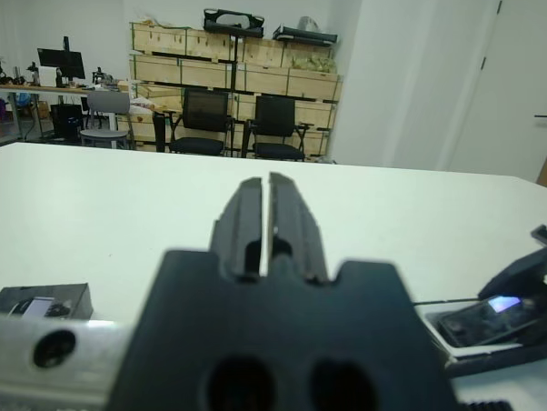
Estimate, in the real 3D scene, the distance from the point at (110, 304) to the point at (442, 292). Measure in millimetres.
Roughly 323 mm in a straight line.
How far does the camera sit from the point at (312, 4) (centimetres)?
Maybe 249.8 cm.
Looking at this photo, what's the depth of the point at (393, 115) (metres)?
2.337 m, roughly.
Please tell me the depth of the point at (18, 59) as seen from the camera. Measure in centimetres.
Somewhere near 268.5 cm.
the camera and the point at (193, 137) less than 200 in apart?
Yep
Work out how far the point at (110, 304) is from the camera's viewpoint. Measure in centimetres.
22.2 cm, roughly.
